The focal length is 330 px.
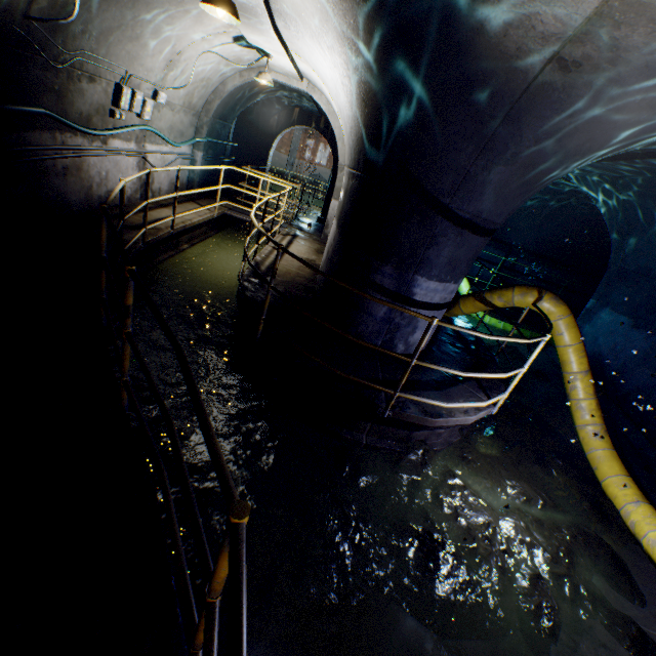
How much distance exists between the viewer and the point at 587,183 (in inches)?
317

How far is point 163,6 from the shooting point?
16.9 feet

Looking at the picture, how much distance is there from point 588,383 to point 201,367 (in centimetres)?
633

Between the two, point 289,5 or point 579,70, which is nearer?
point 579,70

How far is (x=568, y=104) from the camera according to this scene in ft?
9.71

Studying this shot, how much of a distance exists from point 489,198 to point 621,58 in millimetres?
1560

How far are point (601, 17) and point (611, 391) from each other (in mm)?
7529

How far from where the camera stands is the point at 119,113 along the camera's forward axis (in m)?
6.12

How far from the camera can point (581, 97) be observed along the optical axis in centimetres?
289

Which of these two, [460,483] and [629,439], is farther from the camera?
[629,439]

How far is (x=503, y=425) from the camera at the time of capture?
5.53 metres

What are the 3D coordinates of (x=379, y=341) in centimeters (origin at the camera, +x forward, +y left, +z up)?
(504, -79, -21)

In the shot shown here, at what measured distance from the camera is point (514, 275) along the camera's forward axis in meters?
13.0

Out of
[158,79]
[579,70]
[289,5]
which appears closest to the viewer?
[579,70]

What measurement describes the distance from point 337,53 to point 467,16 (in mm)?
1832

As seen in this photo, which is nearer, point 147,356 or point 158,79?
point 147,356

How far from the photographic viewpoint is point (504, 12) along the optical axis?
8.07ft

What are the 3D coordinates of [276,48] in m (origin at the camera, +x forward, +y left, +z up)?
(6.30, 0.99, 5.37)

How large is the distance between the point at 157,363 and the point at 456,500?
4.38m

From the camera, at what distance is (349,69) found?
3893 mm

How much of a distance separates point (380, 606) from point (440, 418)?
1972mm

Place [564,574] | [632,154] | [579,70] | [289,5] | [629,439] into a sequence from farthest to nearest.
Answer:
[629,439]
[632,154]
[289,5]
[564,574]
[579,70]

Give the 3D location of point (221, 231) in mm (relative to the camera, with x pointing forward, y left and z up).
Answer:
(10672, 3452, 3152)
